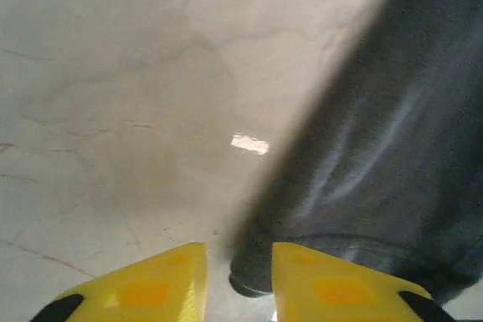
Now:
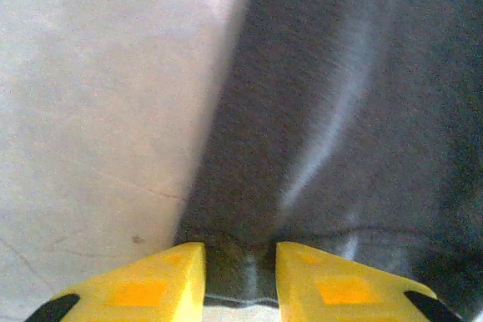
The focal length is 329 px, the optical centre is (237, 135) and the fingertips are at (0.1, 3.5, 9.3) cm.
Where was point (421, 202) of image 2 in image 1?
[412, 224]
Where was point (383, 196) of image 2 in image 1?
[384, 216]
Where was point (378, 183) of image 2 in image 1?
[383, 206]
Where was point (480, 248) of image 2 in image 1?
[446, 263]
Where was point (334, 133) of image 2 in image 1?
[369, 167]
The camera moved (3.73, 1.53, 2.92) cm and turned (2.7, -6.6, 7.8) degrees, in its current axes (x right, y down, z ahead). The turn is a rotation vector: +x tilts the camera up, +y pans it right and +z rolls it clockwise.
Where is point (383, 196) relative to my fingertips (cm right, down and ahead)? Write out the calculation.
Same point in image 1: (384, 216)
Lens distortion: small
Corrected for the turn = (384, 216) rotated by (-2.7, 6.6, -7.8) degrees = (446, 213)
Disparity in x = 446 - 383 = 63 px
Pixels from centre = 446 - 237 = 209 px
Depth = (focal length * move right - pixels from centre * move ahead) / disparity = (329 * 3.73 - 209 * 2.92) / 63 = (1227.17 - 610.28) / 63 = 616.89 / 63 = 9.8 cm
Right of the camera = (x - centre x) * depth / focal length = (383 - 237) * 9.8 / 329 = 4.3 cm
Down from the camera = (y - centre y) * depth / focal length = (196 - 135) * 9.8 / 329 = 1.8 cm
From the fingertips = (right, down, depth) - fingertips = (4.3, 1.8, 9.8) - (0.1, 3.5, 9.3) = (4.2, -1.7, 0.5) cm
Between the fingers? maybe
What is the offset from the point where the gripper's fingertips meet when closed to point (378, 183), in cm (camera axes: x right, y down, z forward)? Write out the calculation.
Same point in image 1: (383, 206)
Lens distortion: small
Corrected for the turn = (383, 206) rotated by (-2.7, 6.6, -7.8) degrees = (443, 203)
Disparity in x = 443 - 378 = 65 px
Pixels from centre = 443 - 237 = 206 px
Depth = (focal length * move right - pixels from centre * move ahead) / disparity = (329 * 3.73 - 206 * 2.92) / 65 = (1227.17 - 601.52) / 65 = 625.65 / 65 = 9.6 cm
Right of the camera = (x - centre x) * depth / focal length = (378 - 237) * 9.6 / 329 = 4.1 cm
Down from the camera = (y - centre y) * depth / focal length = (183 - 135) * 9.6 / 329 = 1.4 cm
From the fingertips = (right, down, depth) - fingertips = (4.1, 1.4, 9.6) - (0.1, 3.5, 9.3) = (4.0, -2.1, 0.3) cm
Between the fingers? maybe
